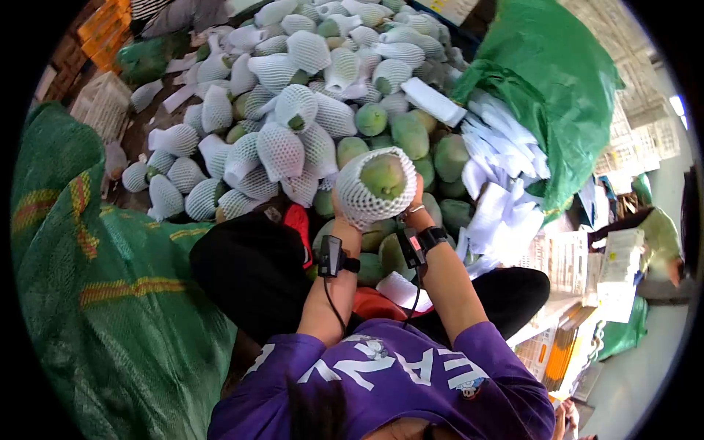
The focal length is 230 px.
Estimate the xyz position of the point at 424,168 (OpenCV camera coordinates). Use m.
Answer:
(0.220, -0.169, 0.683)

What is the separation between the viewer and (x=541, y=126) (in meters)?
0.450

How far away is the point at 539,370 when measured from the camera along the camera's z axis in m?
0.626

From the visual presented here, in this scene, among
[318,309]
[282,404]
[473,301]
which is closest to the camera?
[282,404]

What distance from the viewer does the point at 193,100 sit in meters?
0.712

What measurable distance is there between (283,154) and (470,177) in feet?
1.755

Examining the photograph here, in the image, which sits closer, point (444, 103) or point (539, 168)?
point (539, 168)

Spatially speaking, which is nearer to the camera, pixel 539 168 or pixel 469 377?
pixel 469 377

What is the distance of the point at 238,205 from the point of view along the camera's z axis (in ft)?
2.066

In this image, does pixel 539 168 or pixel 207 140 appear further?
pixel 207 140

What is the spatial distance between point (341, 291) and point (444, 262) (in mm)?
185

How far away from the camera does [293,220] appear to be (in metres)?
0.686

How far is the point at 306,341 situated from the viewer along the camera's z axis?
0.280 metres

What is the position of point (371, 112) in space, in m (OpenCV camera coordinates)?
(0.047, -0.317, 0.601)

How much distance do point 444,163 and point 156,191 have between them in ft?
3.119

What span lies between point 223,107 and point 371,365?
2.761ft

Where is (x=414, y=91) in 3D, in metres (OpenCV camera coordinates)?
(0.191, -0.420, 0.625)

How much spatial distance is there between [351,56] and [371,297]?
764 millimetres

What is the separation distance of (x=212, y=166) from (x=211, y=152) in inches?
2.06

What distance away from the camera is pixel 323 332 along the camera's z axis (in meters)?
0.348

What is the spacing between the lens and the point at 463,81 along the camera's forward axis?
1.788 ft

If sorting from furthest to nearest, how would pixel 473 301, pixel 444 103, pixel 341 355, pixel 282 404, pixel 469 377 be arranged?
pixel 444 103, pixel 473 301, pixel 341 355, pixel 469 377, pixel 282 404

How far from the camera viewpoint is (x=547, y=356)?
616 millimetres
